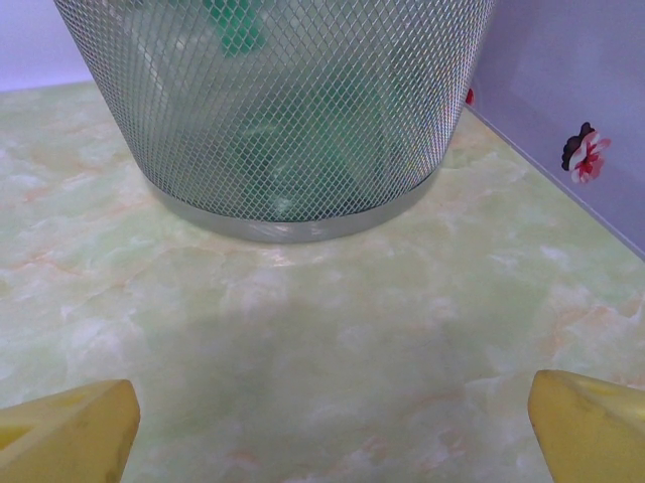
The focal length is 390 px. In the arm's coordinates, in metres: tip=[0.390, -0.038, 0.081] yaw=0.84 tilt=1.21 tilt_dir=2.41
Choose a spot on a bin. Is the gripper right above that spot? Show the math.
Bin: at (282, 100)
Spot straight below the gripper: (332, 474)
Gap right in the image ≈ -0.017 m
Gap up in the image ≈ 0.110 m
Image right, in the arm's axes = (cos(yaw), sin(yaw)) = (cos(0.84), sin(0.84)) = (0.667, 0.745)
Image up, in the arm's axes = (-sin(yaw), cos(yaw)) = (-0.745, 0.667)
Move = gap right × image right + gap up × image up = -0.017 × (0.667, 0.745) + 0.110 × (-0.745, 0.667) = (-0.093, 0.061) m
New position = tip + move = (0.390, -0.038) + (-0.093, 0.061) = (0.297, 0.023) m
Length of the move = √((-0.093)² + 0.061²) = 0.111 m
Lined up (within 0.02 m)? 0.111 ≥ 0.02, so no
